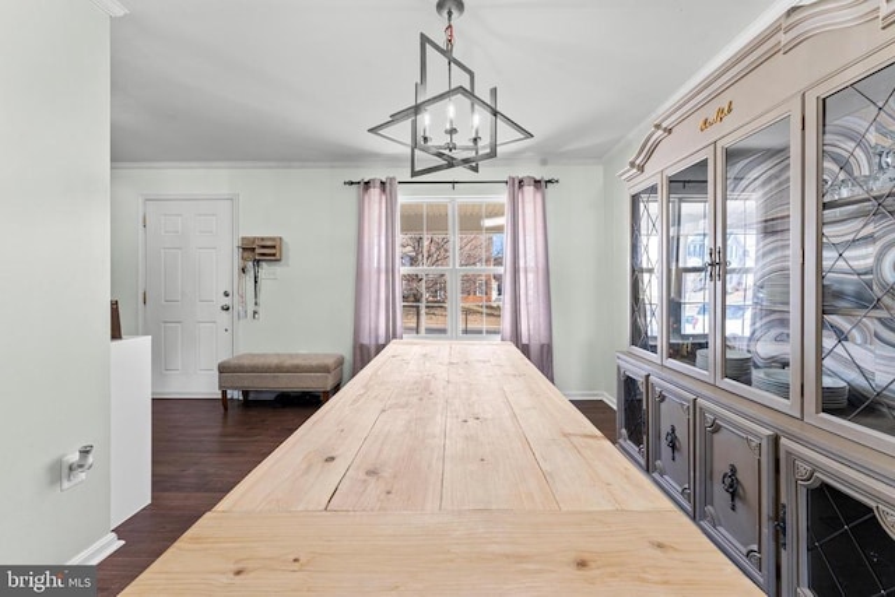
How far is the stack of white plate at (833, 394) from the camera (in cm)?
124.3
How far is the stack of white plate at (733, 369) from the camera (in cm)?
166.3
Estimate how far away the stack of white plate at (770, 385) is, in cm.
146.8
